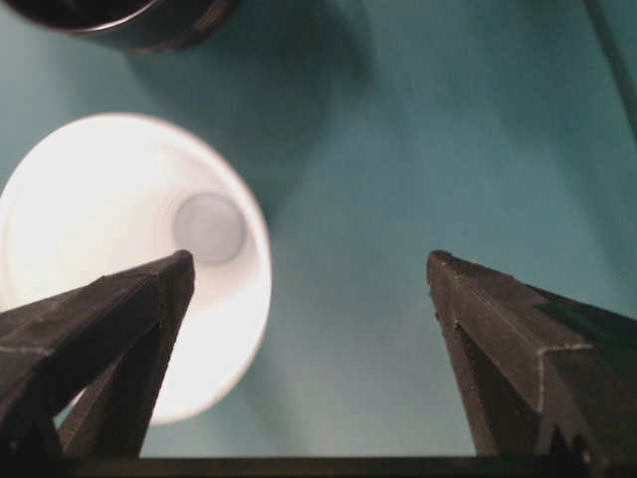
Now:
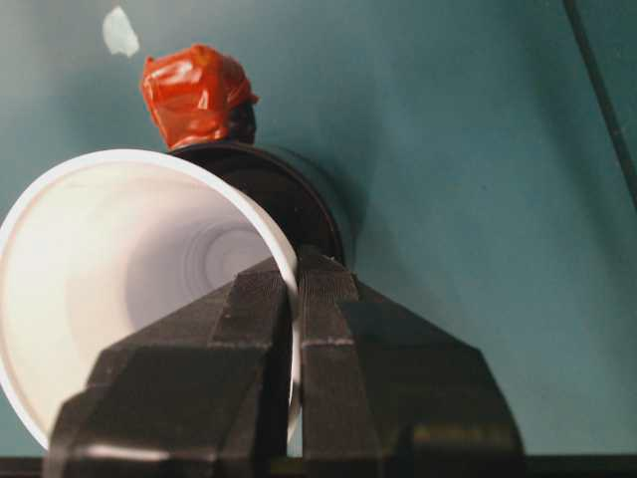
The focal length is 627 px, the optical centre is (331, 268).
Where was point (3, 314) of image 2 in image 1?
out of view
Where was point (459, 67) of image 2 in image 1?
out of view
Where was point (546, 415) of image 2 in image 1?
[466, 140]
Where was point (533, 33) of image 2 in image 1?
out of view
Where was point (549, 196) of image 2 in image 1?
out of view
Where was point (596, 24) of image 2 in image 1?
out of view
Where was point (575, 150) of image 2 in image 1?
out of view
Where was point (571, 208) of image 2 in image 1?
out of view
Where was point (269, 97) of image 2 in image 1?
out of view
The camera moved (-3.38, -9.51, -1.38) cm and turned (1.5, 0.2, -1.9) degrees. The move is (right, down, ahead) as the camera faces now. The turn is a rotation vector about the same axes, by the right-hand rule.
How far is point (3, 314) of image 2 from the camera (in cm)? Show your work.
Same point in image 1: out of view, so can't triangulate
Depth ~ 13.2 cm
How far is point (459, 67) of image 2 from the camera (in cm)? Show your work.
Same point in image 1: out of view, so can't triangulate
Depth ~ 21.9 cm
